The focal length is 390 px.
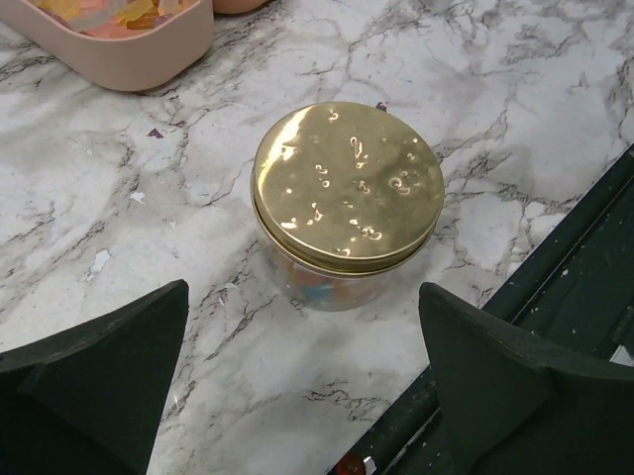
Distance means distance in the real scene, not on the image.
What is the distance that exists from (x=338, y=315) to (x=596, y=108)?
274mm

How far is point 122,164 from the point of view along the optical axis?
0.229 meters

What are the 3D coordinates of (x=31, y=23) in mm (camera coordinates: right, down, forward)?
(-174, -132, 232)

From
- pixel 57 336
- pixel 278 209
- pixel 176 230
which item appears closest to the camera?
pixel 57 336

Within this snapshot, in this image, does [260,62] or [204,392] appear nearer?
[204,392]

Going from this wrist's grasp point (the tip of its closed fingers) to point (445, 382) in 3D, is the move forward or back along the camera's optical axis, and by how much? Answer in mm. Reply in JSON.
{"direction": "back", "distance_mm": 31}

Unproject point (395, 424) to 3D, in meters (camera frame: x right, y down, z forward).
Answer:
(0.037, 0.089, 0.188)

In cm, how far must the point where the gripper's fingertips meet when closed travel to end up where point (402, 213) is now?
5.2

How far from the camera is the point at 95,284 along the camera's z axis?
19.8 cm

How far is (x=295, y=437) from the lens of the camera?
0.179 meters

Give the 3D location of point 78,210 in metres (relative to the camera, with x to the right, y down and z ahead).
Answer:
(-0.134, -0.018, 0.214)

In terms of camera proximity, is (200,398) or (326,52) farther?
(326,52)

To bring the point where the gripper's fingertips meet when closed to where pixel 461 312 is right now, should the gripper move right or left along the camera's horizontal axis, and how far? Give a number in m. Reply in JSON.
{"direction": "right", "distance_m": 0.046}

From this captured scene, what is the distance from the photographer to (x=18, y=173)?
8.60 inches

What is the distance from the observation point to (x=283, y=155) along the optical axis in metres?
0.165

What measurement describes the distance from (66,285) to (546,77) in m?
0.370

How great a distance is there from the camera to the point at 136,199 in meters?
0.221

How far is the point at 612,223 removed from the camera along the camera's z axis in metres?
0.258

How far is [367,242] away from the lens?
15.2cm

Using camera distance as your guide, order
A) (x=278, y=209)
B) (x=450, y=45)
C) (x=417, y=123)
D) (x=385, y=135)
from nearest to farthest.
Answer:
(x=278, y=209) → (x=385, y=135) → (x=417, y=123) → (x=450, y=45)

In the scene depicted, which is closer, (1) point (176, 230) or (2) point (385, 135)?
(2) point (385, 135)

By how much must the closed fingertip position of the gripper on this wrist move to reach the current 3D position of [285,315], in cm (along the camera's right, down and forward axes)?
(-1.1, 1.9, 5.4)

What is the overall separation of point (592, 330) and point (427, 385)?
109 mm

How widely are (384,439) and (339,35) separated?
0.284 m

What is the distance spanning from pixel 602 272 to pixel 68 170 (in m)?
0.329

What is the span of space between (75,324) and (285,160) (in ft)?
0.430

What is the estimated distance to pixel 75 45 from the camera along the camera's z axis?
21.9cm
